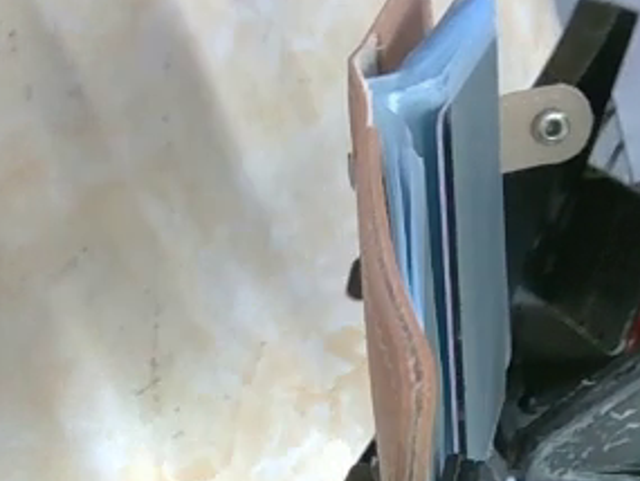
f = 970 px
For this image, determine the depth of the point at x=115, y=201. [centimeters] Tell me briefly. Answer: The point at x=115, y=201 lies at roughly 30.5 cm from the camera.
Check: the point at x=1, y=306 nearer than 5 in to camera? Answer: no
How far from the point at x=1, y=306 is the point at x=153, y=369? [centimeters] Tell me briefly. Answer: Measured point to point, the point at x=153, y=369 and the point at x=1, y=306 are 5.8 cm apart.
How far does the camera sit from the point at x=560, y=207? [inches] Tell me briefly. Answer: The point at x=560, y=207 has a depth from the camera of 12.2 in.
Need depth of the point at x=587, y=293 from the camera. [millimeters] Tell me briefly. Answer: The point at x=587, y=293 appears at a camera distance of 303 mm.
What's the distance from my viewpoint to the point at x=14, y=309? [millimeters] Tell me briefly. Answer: Measured from the camera, the point at x=14, y=309 is 267 mm away.
